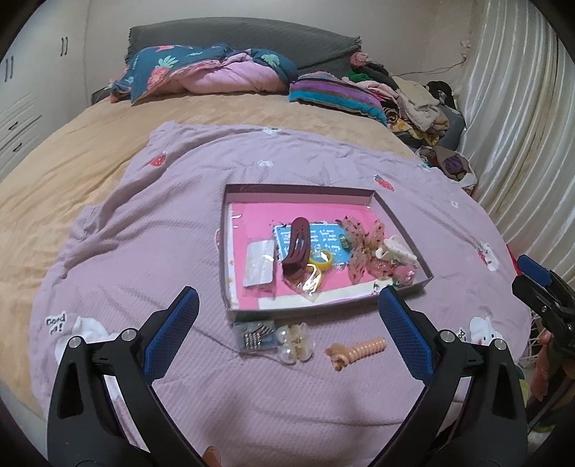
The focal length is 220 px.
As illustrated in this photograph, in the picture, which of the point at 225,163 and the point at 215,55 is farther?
the point at 215,55

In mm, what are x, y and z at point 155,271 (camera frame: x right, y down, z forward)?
(-177, 56, 257)

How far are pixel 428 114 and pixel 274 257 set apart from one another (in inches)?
73.68

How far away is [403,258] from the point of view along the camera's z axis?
31.0 cm

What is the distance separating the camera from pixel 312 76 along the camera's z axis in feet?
3.64

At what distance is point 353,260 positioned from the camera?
0.30 metres

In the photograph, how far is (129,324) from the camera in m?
0.20

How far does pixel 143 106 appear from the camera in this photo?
835 millimetres

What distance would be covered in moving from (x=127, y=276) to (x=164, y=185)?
7.33 inches

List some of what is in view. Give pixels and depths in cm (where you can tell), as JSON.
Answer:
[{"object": "shallow box", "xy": [402, 223]}, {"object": "pearl earring pack", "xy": [293, 341], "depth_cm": 21.4}, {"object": "maroon hair clip", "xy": [296, 247], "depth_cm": 31.3}, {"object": "lilac blanket", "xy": [143, 234], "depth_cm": 29.3}, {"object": "striped clip card", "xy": [253, 336], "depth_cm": 21.3}, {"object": "orange spiral hair tie", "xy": [359, 350]}]

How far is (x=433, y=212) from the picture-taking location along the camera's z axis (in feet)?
1.56

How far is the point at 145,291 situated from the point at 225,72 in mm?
1202

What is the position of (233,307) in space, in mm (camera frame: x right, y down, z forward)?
(-65, 94, 247)

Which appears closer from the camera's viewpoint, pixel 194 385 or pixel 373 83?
pixel 194 385

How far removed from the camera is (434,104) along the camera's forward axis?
1.42m

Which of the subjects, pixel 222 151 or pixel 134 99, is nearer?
pixel 222 151

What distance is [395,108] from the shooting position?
4.666 feet

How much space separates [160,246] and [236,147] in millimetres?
333
